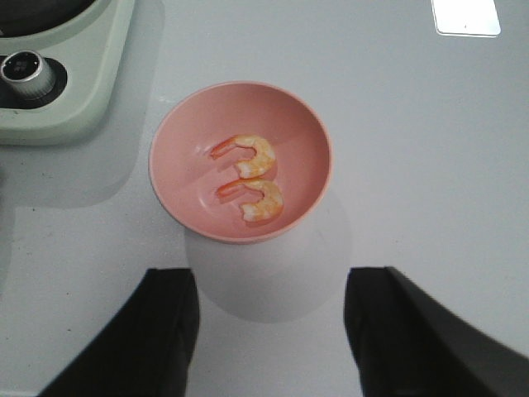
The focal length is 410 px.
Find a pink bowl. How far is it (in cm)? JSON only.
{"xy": [223, 111], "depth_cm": 34.0}
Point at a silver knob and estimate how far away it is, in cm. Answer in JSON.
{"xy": [26, 72], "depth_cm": 30.4}
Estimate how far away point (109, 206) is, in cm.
34.7
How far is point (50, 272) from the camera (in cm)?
32.3
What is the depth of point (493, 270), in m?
0.328
